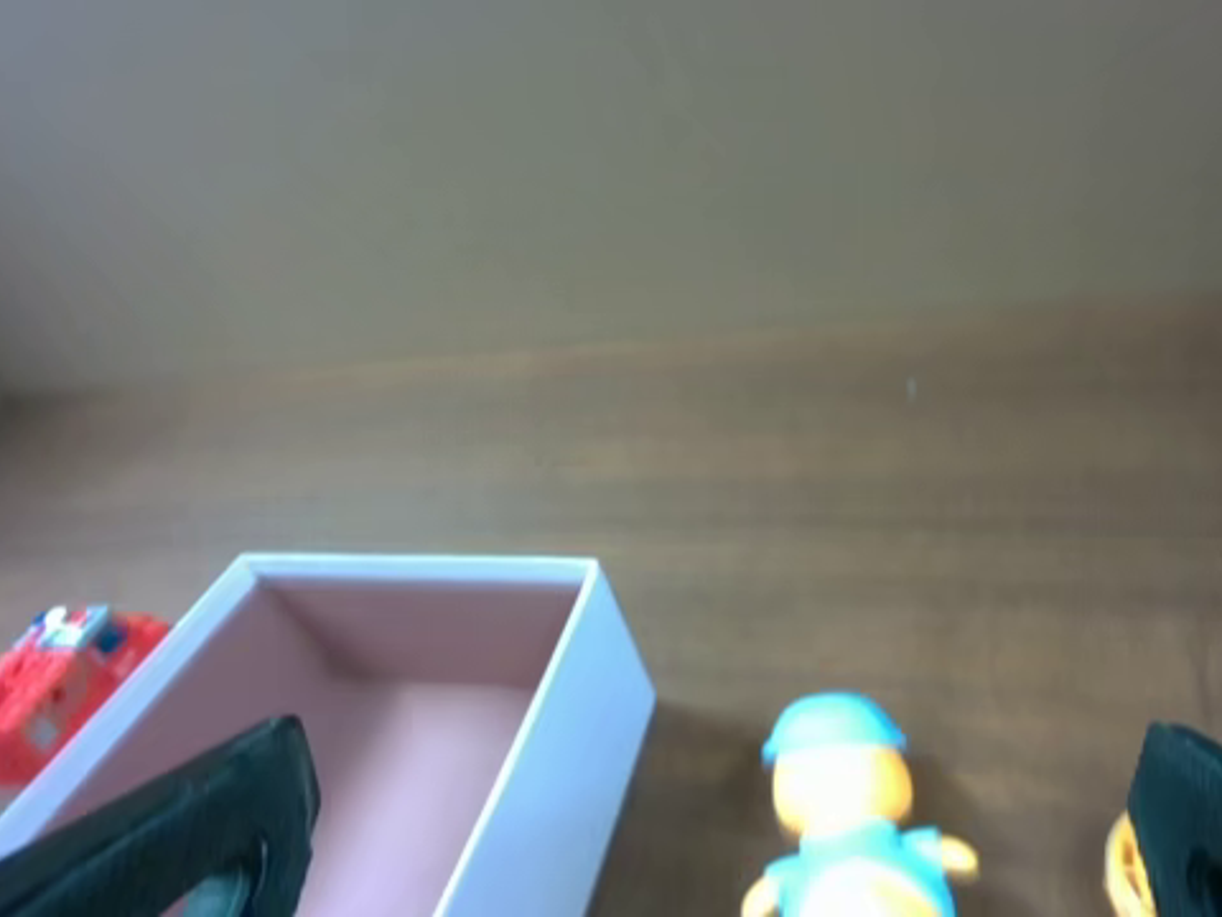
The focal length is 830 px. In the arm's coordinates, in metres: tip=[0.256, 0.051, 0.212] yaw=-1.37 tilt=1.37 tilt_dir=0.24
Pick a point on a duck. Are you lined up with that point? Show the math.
Duck: pixel (846, 811)
Where the gripper would land, going straight down: below the image
Error right in the image: about 0.003 m
Error up in the image: about 0.103 m
Image right, in the arm's axes = (cos(yaw), sin(yaw)) = (cos(-1.37), sin(-1.37)) = (0.199, -0.980)
Image up, in the arm's axes = (-sin(yaw), cos(yaw)) = (0.980, 0.199)
Move = error right * image right + error up * image up = 0.003 * (0.199, -0.980) + 0.103 * (0.980, 0.199) = (0.102, 0.018) m
Target = tip + move = (0.256, 0.051) + (0.102, 0.018) = (0.358, 0.069) m
Length of the move = sqrt(0.102^2 + 0.018^2) = 0.104 m
Lined up (within 0.02 m)? 0.104 >= 0.02, so no
